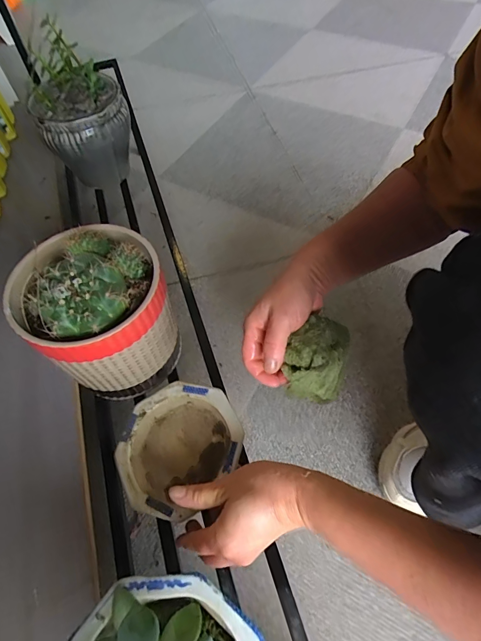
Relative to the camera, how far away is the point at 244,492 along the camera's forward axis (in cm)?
28.9

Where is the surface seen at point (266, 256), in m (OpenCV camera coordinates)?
(0.048, -0.118, 0.665)

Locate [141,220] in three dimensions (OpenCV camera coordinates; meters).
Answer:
(-0.195, -0.197, 0.708)

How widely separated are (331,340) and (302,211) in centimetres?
44.1

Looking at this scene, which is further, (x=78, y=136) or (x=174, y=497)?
(x=78, y=136)

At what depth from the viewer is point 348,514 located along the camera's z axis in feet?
0.837

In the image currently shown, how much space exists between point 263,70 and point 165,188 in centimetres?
55.2

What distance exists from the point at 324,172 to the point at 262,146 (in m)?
0.163

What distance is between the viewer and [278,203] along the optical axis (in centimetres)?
73.6

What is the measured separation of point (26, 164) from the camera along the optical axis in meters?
0.645

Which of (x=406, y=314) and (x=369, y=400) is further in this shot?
(x=406, y=314)

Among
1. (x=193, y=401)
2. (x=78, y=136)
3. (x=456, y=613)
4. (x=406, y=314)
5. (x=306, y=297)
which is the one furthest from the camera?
(x=406, y=314)

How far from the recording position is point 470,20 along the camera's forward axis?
114.8 centimetres

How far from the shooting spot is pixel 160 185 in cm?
74.7

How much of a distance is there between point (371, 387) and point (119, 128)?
52.5 centimetres

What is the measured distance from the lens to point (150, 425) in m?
0.390

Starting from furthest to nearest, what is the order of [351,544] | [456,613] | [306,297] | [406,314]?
[406,314]
[306,297]
[351,544]
[456,613]

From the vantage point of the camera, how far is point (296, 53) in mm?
1065

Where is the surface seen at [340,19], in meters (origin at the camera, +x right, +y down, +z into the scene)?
(0.314, -0.949, 1.135)

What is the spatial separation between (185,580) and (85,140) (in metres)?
0.533

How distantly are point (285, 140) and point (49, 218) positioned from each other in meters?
0.555

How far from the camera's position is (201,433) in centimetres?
37.3

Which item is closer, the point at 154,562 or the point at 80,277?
the point at 80,277
